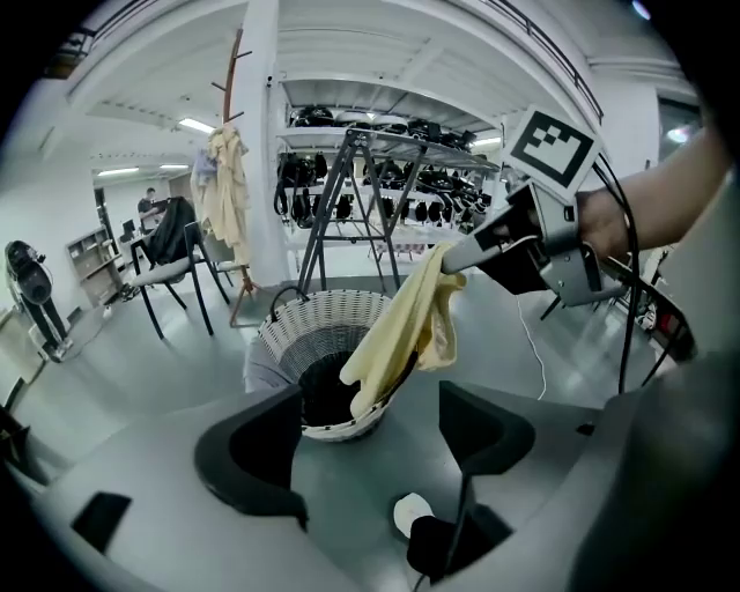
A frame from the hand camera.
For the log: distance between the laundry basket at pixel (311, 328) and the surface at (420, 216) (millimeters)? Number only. 1999
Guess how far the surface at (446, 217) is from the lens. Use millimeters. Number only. 2098
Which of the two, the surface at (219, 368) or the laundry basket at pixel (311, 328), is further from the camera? surface at (219, 368)
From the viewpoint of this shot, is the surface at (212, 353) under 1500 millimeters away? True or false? True
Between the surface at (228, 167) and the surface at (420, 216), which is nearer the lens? surface at (228, 167)
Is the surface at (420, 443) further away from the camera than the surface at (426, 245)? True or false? False
